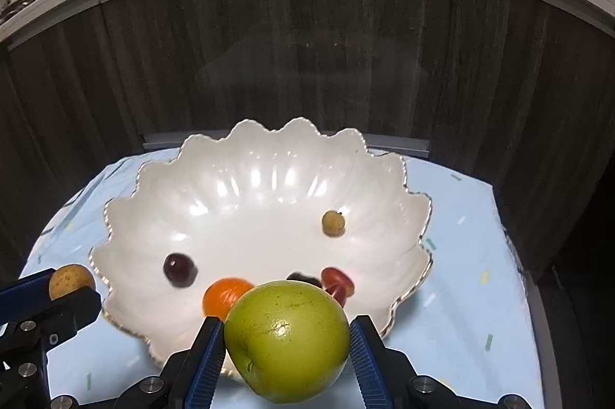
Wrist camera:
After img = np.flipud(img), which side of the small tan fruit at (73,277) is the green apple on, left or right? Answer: right
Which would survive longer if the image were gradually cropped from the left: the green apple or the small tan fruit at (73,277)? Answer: the green apple
